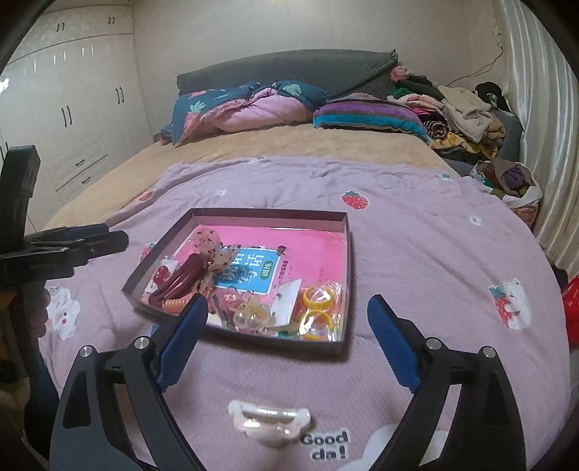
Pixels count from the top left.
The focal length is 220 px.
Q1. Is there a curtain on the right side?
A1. Yes, a pale curtain.

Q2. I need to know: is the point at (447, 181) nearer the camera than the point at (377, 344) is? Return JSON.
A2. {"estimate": false}

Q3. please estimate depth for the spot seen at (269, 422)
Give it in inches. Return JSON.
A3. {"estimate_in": 5.8}

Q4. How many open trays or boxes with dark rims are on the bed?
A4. There is one dark-rimmed tray on the bed.

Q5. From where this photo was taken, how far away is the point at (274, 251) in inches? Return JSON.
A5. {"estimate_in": 13.7}

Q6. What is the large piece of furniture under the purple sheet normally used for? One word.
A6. Sleeping

